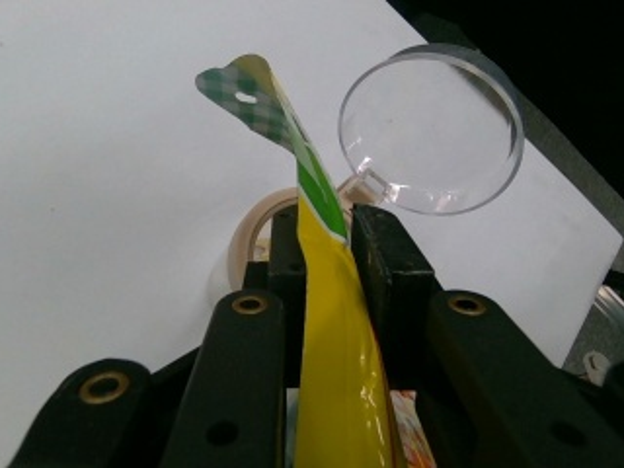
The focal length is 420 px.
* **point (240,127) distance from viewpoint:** 32.2 cm
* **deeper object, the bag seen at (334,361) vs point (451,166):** Point (451,166)
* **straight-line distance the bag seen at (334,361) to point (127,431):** 3.7 cm
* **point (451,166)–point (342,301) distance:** 12.8 cm
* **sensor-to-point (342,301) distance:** 8.6 cm
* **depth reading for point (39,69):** 27.9 cm
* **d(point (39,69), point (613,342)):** 160.6 cm
